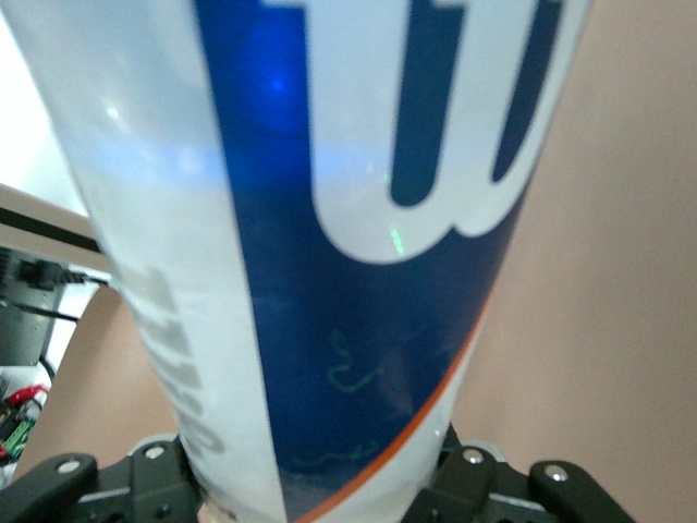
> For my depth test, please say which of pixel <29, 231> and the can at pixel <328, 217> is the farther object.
Pixel <29, 231>
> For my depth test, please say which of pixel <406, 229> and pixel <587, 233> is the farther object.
Pixel <587, 233>
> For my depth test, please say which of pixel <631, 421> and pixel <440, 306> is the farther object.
Pixel <631, 421>
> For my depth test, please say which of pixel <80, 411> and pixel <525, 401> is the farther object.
Pixel <80, 411>
